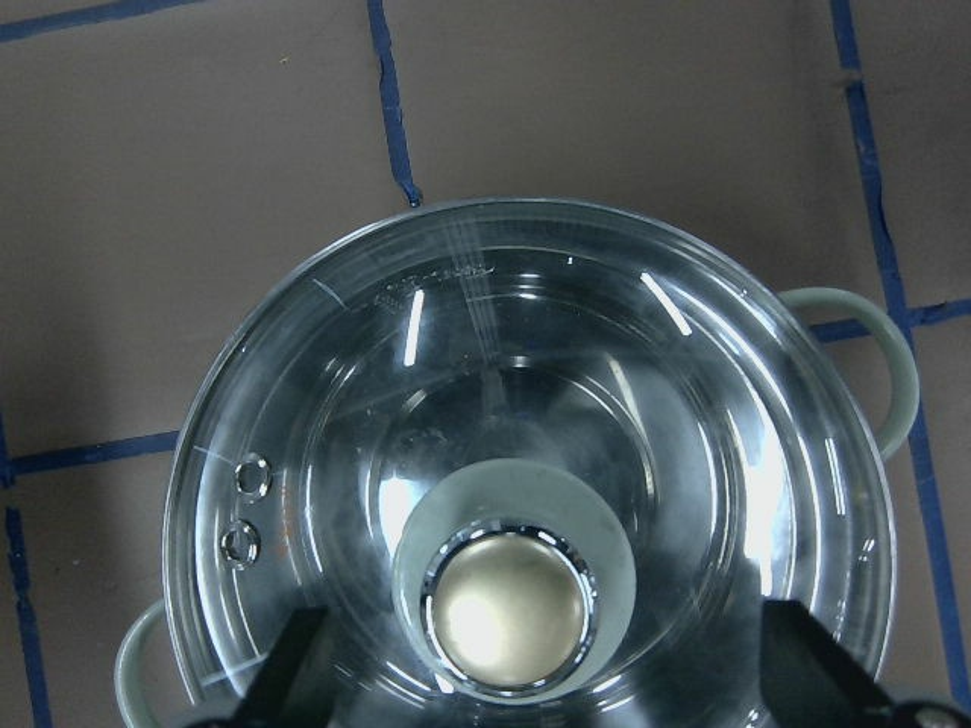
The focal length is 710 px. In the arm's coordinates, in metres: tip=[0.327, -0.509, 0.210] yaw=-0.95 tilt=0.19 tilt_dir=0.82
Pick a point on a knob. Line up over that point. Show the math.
Knob: at (507, 608)
Spot straight below the gripper: (539, 604)
Offset right in the image ≈ -0.007 m
Offset up in the image ≈ -0.001 m
Image right, in the arm's axes = (cos(yaw), sin(yaw)) = (cos(-0.95), sin(-0.95)) = (0.582, -0.813)
Image up, in the arm's axes = (-sin(yaw), cos(yaw)) = (0.813, 0.582)
Move = offset right × image right + offset up × image up = -0.007 × (0.582, -0.813) + (-0.001) × (0.813, 0.582) = (-0.005, 0.005) m
Goal = tip + move = (0.327, -0.509) + (-0.005, 0.005) = (0.322, -0.504) m
Length of the move = √((-0.005)² + 0.005²) = 0.007 m
Lined up to begin with (within 0.02 m)? 0.007 < 0.02, so yes
